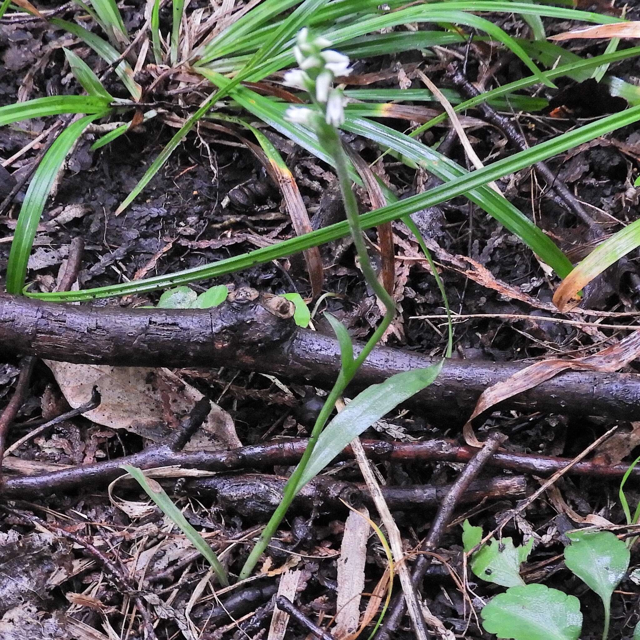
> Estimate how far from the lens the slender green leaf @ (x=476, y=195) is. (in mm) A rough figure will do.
195 millimetres
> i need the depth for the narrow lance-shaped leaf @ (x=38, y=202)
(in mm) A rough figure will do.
210 millimetres
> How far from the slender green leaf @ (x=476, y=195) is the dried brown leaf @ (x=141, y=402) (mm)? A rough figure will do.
110 millimetres
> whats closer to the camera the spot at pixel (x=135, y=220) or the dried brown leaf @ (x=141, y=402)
the dried brown leaf @ (x=141, y=402)
